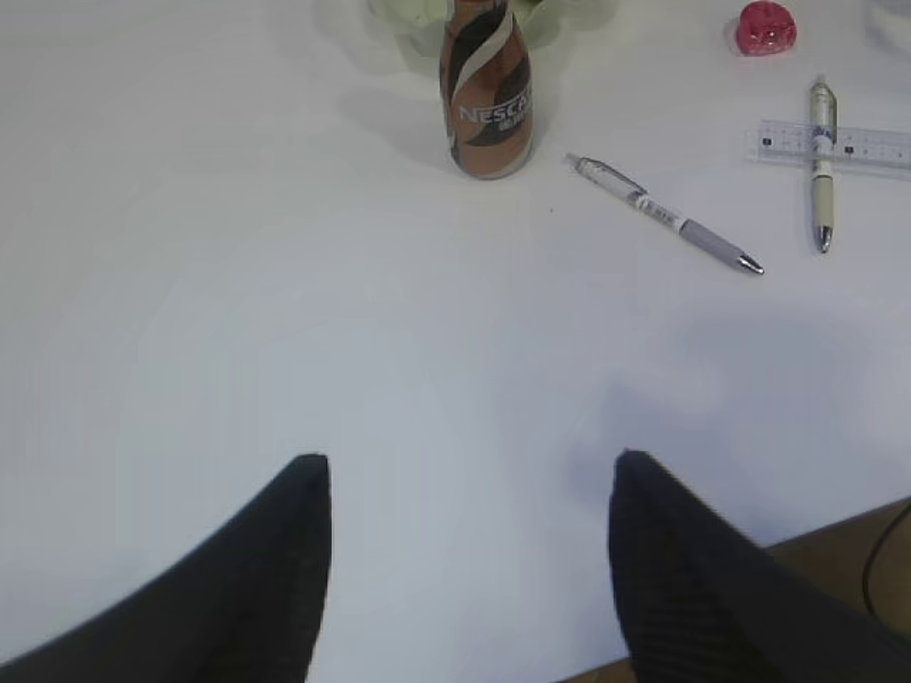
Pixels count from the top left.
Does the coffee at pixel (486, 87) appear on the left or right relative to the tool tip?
Right.
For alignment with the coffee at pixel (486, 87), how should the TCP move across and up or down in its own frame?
1.3 centimetres right, then 5.2 centimetres up.
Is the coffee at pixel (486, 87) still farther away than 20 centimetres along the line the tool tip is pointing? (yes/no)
Yes.
